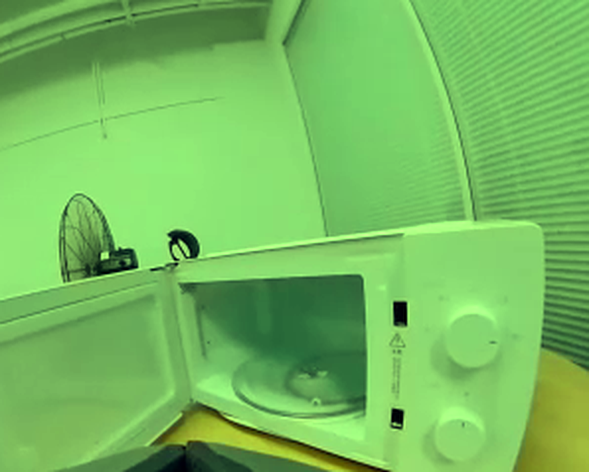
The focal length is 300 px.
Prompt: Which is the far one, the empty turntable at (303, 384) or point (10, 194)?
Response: point (10, 194)

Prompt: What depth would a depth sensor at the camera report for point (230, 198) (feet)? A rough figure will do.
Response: 7 feet

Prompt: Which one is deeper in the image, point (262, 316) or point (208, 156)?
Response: point (208, 156)

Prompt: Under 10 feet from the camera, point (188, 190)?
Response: yes

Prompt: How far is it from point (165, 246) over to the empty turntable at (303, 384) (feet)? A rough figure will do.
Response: 6 feet

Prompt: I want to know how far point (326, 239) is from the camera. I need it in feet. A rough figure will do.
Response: 1 foot

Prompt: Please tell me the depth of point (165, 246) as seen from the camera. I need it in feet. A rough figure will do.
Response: 6 feet

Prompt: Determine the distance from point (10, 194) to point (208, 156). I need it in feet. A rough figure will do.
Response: 5 feet

